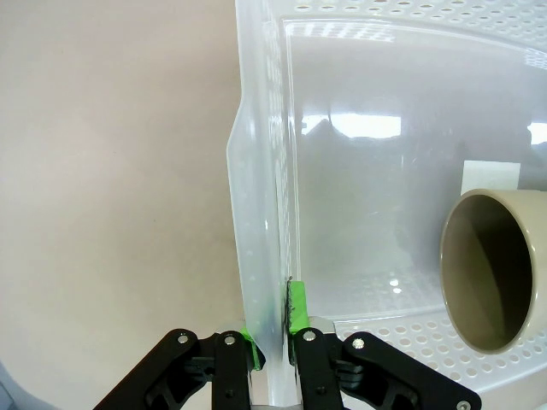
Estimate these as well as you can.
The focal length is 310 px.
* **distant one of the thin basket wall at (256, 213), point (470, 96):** Point (470, 96).
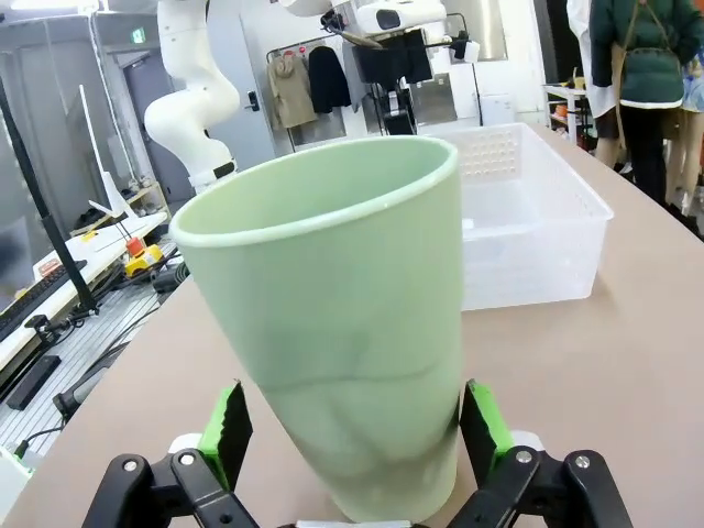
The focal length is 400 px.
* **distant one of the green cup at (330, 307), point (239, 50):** Point (239, 50).
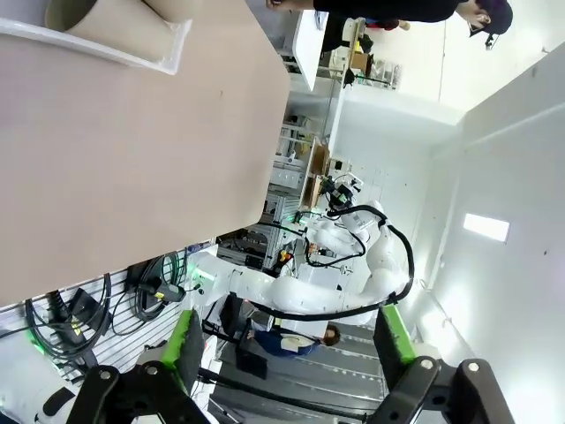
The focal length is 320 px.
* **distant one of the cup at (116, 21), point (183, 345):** The cup at (116, 21).
